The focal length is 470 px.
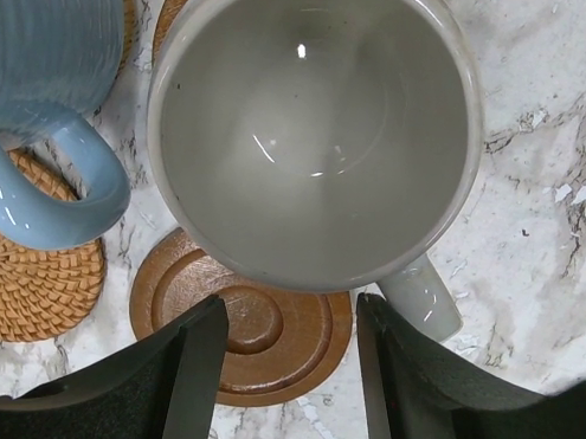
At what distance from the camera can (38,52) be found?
133 millimetres

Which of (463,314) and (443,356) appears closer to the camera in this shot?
(443,356)

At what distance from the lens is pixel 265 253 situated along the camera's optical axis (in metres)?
0.127

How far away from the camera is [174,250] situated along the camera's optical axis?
0.704 ft

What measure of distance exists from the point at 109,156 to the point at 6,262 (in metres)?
0.097

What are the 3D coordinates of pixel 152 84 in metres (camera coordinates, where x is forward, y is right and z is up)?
(0.107, -0.031, 0.030)

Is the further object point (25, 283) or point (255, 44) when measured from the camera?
point (25, 283)

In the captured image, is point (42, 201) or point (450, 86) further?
point (42, 201)

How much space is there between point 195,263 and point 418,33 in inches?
5.80

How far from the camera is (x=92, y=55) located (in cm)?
16.2

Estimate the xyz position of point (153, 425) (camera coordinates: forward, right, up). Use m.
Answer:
(0.078, -0.024, -0.035)

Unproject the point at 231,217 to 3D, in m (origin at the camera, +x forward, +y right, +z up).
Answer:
(0.128, -0.017, 0.000)

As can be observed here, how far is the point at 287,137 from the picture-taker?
0.491ft

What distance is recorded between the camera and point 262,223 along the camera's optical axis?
13.4 cm

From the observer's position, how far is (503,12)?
18.2 cm

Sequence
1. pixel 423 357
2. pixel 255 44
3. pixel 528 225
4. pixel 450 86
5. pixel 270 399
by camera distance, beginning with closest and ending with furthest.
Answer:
pixel 423 357
pixel 450 86
pixel 255 44
pixel 528 225
pixel 270 399

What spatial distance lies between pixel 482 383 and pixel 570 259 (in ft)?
0.588

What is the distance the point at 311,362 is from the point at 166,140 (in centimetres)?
16.0

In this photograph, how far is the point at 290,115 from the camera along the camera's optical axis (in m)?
0.149

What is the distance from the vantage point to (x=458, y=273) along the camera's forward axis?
0.738ft

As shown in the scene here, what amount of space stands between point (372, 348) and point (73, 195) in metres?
0.161

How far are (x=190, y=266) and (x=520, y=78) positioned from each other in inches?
6.52

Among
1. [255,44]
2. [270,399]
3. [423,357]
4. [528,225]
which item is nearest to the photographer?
[423,357]
